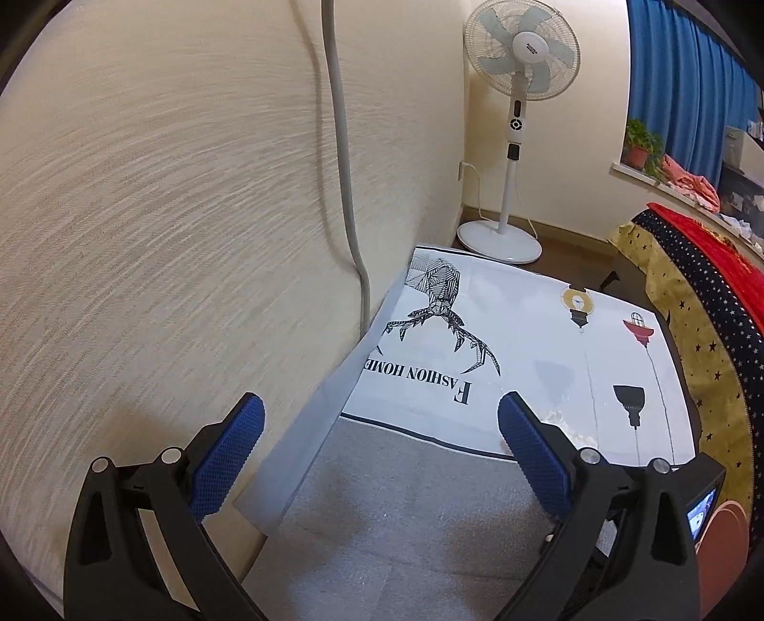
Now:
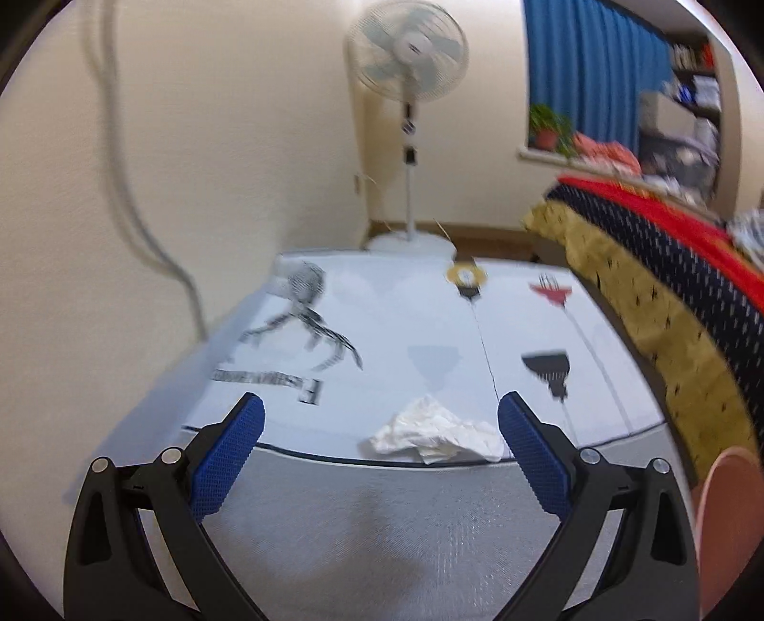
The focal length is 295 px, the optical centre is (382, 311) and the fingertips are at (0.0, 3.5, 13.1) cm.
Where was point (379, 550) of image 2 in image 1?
[509, 529]
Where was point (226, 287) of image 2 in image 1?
[382, 280]
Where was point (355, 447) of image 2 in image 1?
[499, 445]
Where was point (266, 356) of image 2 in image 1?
[420, 353]
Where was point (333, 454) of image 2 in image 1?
[484, 448]
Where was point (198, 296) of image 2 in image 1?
[366, 290]
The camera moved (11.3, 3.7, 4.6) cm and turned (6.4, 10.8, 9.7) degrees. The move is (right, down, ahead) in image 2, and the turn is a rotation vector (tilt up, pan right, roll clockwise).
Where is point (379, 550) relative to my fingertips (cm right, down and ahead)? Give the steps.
Match in image 1: (509, 529)
Lens distortion: too large to triangulate
Estimated depth ≈ 14.5 cm
Right of the camera ≈ -0.2 cm
Down from the camera ≈ 15.6 cm
Offset = (right, down, depth) - fingertips = (-0.2, 15.6, 14.5) - (0.0, 3.5, 13.1) = (-0.2, 12.1, 1.4) cm
Would the fingertips close on that exact spot? no
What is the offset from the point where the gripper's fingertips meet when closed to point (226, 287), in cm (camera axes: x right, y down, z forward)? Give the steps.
Match in image 1: (382, 280)
Lens distortion: too large to triangulate
Estimated depth ≈ 31.4 cm
Right of the camera ≈ -18.6 cm
Down from the camera ≈ -2.8 cm
Offset = (right, down, depth) - fingertips = (-18.6, -2.8, 31.4) - (0.0, 3.5, 13.1) = (-18.6, -6.3, 18.3) cm
Would the fingertips close on that exact spot? no
